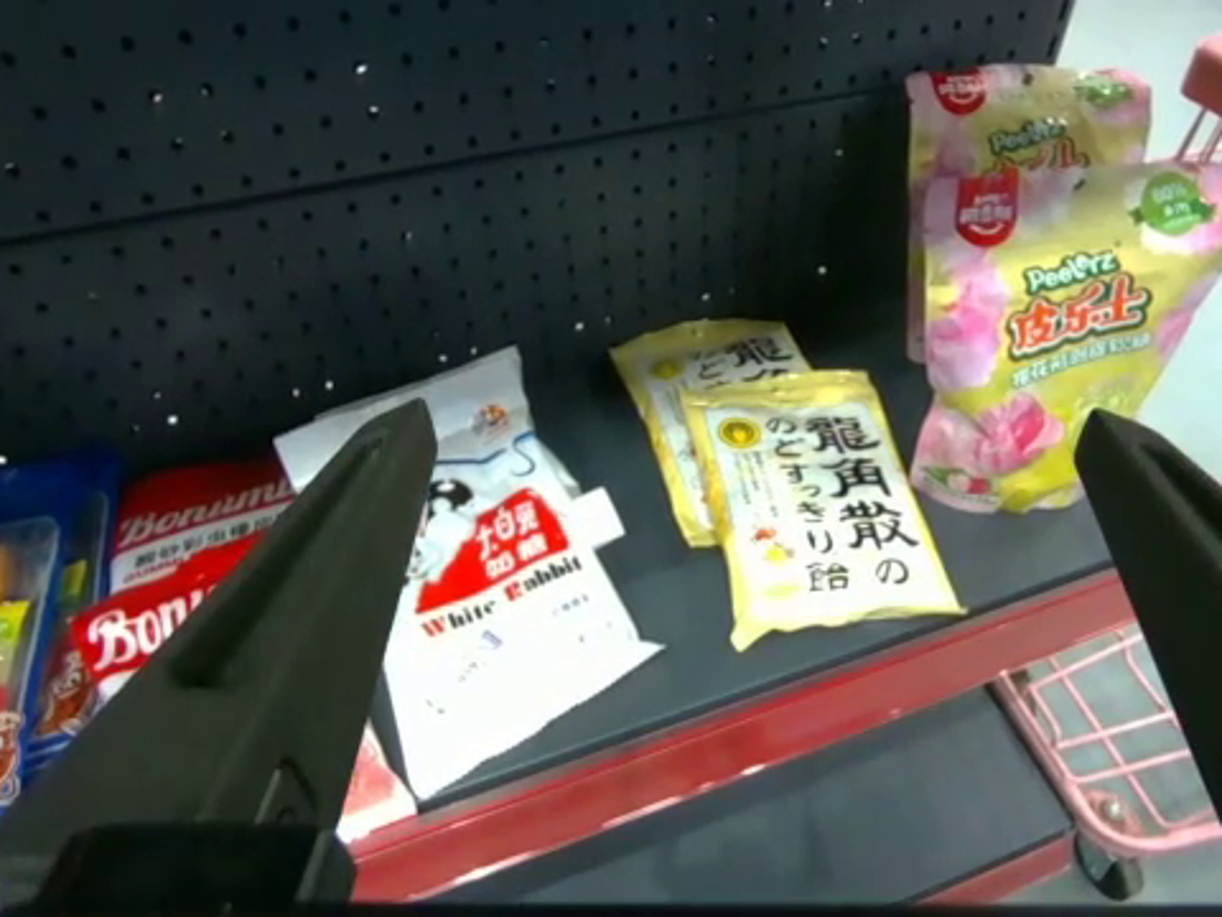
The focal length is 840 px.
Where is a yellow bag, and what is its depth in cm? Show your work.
Pixel: (810, 497)
Edge pixels: (715, 523), (907, 484)
Size in pixels = sqrt((907 - 715)^2 + (523 - 484)^2) = 196 px
True size: about 12.1 cm
Distance = focal length * true size / size in pixels = 840 * 12.1 / 196 = 51.9 cm
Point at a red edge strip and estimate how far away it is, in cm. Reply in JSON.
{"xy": [551, 811], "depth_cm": 41.6}
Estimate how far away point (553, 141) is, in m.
0.487
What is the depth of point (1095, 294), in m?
0.444
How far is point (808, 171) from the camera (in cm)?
56.3
